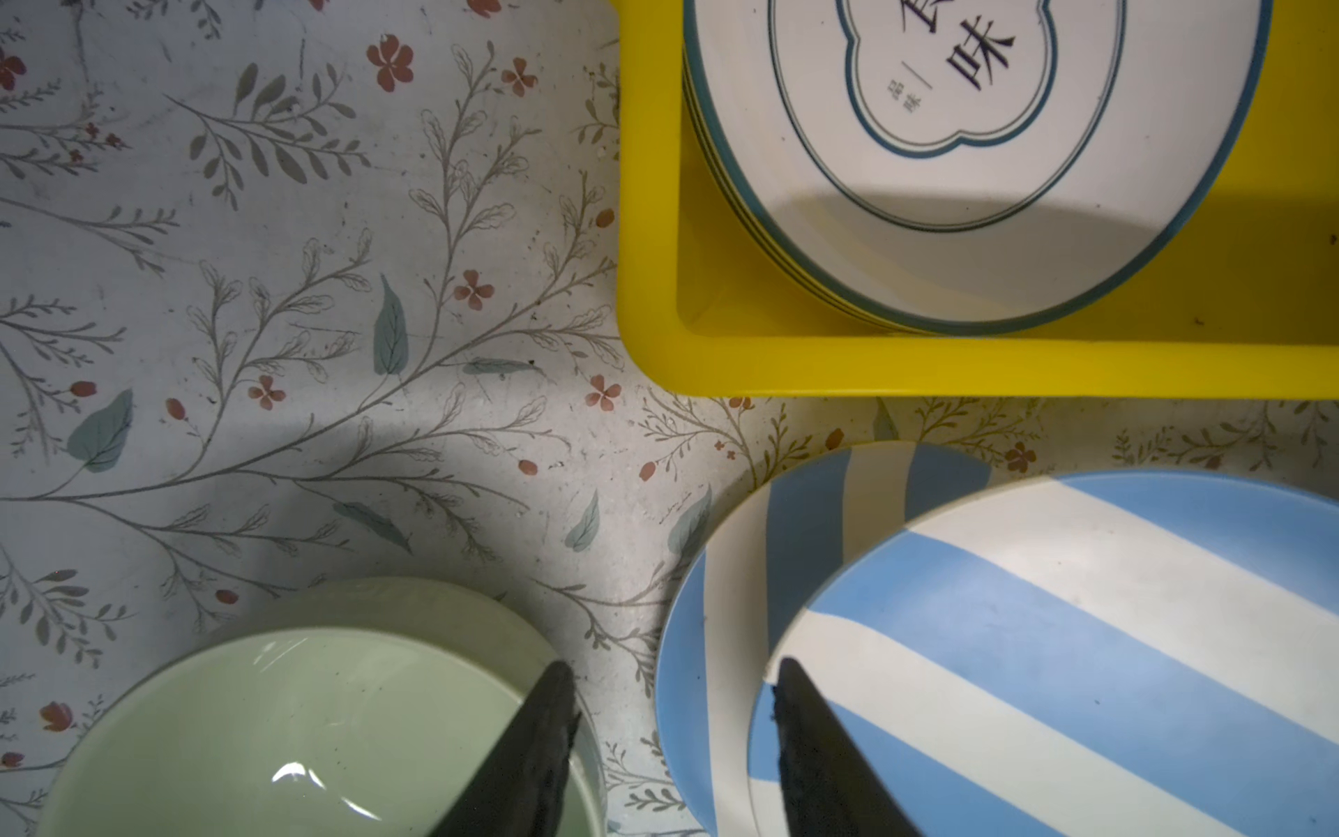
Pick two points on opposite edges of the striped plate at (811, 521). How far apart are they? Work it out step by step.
True size ≈ 16.8 cm
Edges: (672, 776), (895, 441)
Size in the image = sqrt((895 - 672)^2 + (776 - 441)^2) = 402 px
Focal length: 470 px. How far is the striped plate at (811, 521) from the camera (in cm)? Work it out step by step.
Distance = focal length * true size / size in the image = 470 * 16.8 / 402 = 19.6 cm
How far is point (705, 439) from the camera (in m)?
0.201
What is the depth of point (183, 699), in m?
0.136
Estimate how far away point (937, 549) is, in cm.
13.2
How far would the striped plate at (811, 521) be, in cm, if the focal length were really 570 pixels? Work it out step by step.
Distance = focal length * true size / size in the image = 570 * 16.8 / 402 = 23.8 cm
